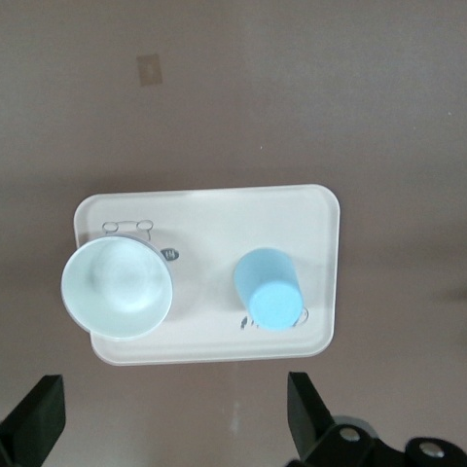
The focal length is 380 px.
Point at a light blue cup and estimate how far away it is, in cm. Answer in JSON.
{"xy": [264, 276], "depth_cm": 39.1}
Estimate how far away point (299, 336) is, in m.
0.482
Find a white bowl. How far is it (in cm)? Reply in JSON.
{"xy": [117, 281], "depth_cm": 44.6}
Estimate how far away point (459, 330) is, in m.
0.483
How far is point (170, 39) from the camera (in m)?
0.389
